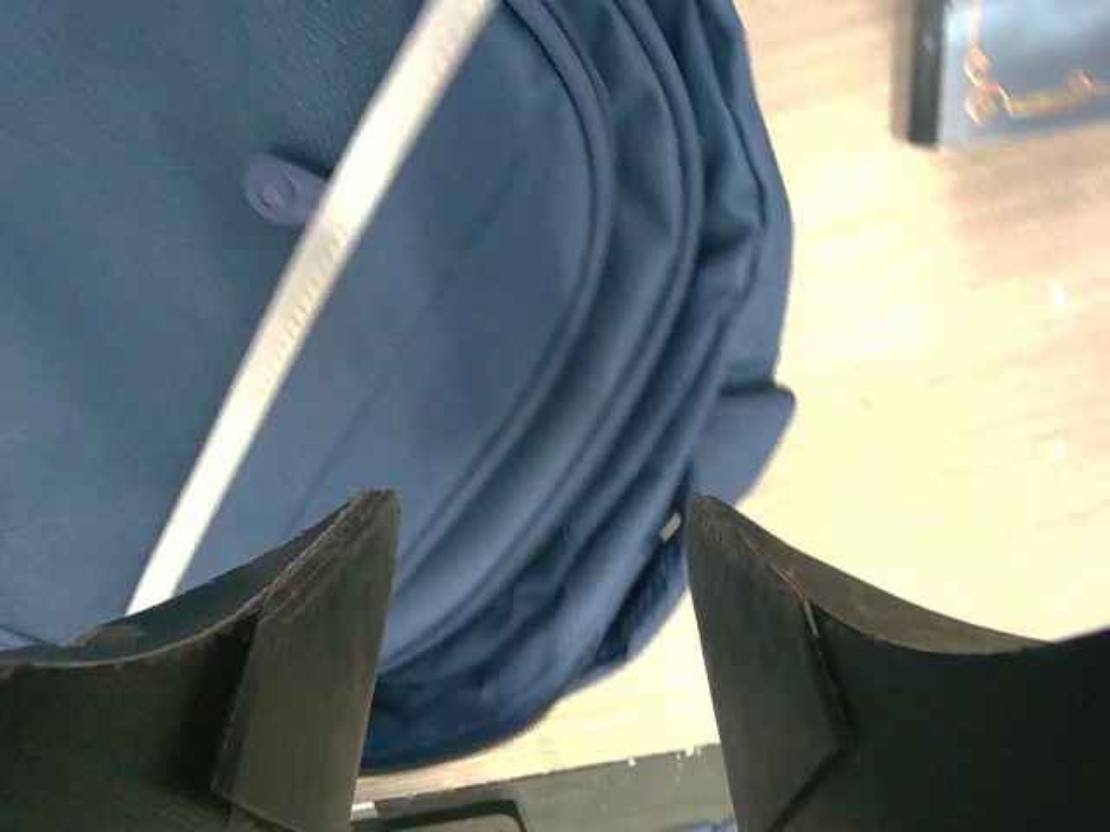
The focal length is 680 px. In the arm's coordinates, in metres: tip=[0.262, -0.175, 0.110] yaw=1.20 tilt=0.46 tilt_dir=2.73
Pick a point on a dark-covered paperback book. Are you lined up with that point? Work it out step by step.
Dark-covered paperback book: at (1003, 68)
Going straight down, the gripper lands at: (540, 435)
Offset right in the picture ≈ 0.126 m
Offset up in the picture ≈ 0.091 m
Picture right, in the arm's axes = (cos(yaw), sin(yaw)) = (cos(1.20), sin(1.20)) = (0.362, 0.932)
Picture up, in the arm's axes = (-sin(yaw), cos(yaw)) = (-0.932, 0.362)
Move = offset right × picture right + offset up × picture up = 0.126 × (0.362, 0.932) + 0.091 × (-0.932, 0.362) = (-0.039, 0.150) m
Goal = tip + move = (0.262, -0.175) + (-0.039, 0.150) = (0.223, -0.025) m
Length of the move = √((-0.039)² + 0.150²) = 0.155 m
Lined up (within 0.02 m)? 0.155 ≥ 0.02, so no
